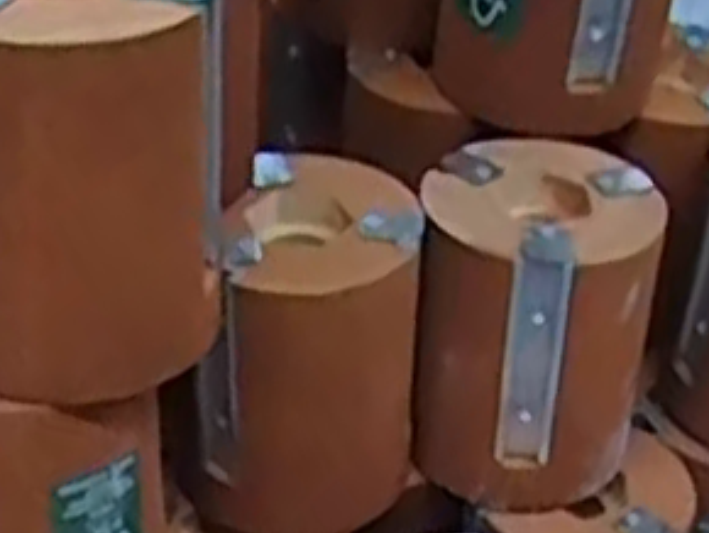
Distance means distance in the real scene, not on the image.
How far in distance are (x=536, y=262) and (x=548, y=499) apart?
9.5 centimetres

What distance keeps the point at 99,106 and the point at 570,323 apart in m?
0.183

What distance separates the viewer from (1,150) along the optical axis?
0.339 metres

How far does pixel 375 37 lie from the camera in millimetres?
534

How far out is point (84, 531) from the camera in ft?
1.330

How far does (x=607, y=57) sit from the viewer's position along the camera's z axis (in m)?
0.487

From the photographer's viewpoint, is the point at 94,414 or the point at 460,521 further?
the point at 460,521

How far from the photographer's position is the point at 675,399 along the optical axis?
0.532 m

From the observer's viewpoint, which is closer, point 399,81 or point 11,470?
point 11,470

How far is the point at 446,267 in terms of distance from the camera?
45.8 cm

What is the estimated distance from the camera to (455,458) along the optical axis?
49.4 centimetres

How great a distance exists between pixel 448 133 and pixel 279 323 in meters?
0.113

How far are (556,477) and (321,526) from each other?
8.0cm

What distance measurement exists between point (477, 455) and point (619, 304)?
0.235 feet

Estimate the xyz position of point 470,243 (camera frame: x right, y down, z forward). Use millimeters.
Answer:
(35, -7, 453)

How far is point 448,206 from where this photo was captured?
0.466 meters

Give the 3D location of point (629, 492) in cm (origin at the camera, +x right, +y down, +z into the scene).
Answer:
(9.6, 7.9, 51.6)

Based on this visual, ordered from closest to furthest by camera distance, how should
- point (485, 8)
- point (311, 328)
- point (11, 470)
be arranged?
point (11, 470) → point (311, 328) → point (485, 8)

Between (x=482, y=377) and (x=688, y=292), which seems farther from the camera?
(x=688, y=292)

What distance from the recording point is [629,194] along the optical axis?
0.479m

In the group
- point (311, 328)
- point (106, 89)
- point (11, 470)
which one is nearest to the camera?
point (106, 89)

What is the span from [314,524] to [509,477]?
0.067m

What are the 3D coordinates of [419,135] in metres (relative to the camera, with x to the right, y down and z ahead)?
(0.022, -0.045, 0.518)
